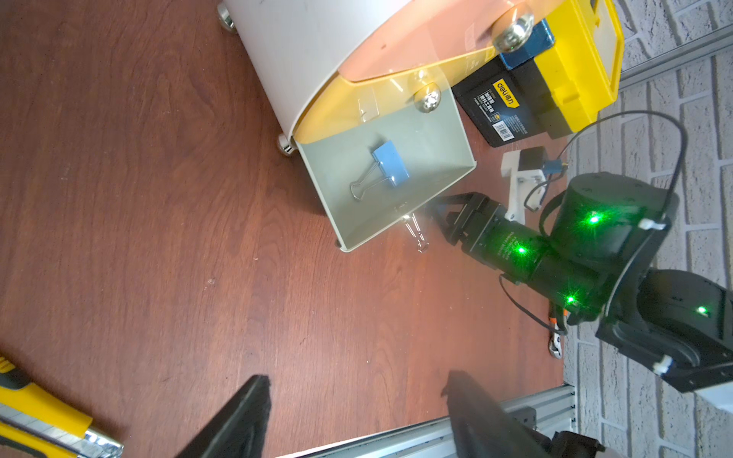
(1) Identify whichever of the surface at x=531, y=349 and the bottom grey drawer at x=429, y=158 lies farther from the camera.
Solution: That would be the surface at x=531, y=349.
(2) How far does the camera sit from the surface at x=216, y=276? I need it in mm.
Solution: That's 251 millimeters.
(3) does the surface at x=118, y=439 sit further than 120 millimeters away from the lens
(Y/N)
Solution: Y
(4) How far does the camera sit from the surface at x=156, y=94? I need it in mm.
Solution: Roughly 232 millimeters from the viewpoint.
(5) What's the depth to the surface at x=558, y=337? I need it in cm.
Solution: I'd estimate 60.6 centimeters.
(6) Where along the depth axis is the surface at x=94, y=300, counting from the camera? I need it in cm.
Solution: 20.4 centimeters or so.
